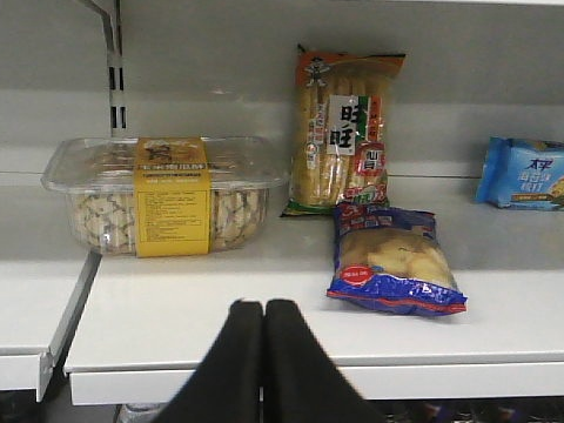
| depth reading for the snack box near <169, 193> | 55.6 cm. |
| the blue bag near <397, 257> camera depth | 55.0 cm. |
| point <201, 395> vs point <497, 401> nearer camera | Point <201, 395>. |
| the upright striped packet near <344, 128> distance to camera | 69.8 cm. |
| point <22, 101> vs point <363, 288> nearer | Point <363, 288>. |
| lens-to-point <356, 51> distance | 73.3 cm. |
